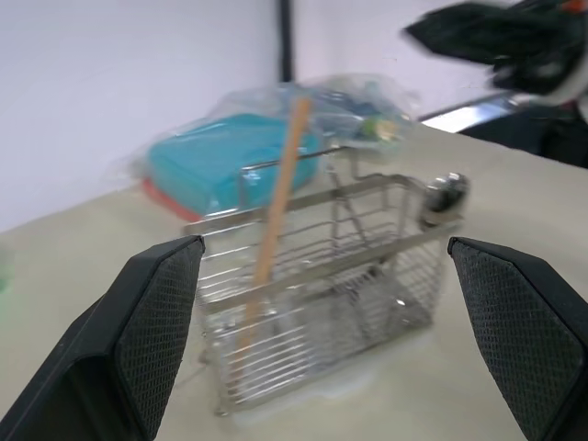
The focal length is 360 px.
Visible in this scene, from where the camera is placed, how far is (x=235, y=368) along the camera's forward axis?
0.995 ft

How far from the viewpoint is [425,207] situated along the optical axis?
26.1 centimetres

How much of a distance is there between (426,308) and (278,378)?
0.159m

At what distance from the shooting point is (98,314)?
0.205ft

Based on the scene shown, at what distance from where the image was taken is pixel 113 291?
0.221 ft

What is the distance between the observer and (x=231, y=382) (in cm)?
30.4

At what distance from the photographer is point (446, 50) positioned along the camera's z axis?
0.917 feet

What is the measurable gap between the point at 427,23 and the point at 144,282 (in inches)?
11.71

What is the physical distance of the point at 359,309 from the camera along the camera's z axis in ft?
1.100

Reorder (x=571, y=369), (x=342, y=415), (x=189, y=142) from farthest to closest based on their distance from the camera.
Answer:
(x=189, y=142)
(x=342, y=415)
(x=571, y=369)

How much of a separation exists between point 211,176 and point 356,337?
27.4cm

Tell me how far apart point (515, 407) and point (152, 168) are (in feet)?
1.846

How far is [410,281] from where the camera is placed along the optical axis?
1.129ft

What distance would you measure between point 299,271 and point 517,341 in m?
0.170

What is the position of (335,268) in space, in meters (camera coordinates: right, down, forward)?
(0.027, 0.031, 0.239)

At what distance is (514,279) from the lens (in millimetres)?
73

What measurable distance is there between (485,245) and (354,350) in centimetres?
26.9

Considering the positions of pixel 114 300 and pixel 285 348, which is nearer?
pixel 114 300

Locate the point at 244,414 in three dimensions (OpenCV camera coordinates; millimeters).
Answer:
(-40, 157, 293)

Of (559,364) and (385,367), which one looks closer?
(559,364)

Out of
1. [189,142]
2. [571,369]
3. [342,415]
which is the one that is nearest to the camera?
[571,369]

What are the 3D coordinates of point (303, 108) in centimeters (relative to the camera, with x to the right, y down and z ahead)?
(0.7, -8.3, 26.5)
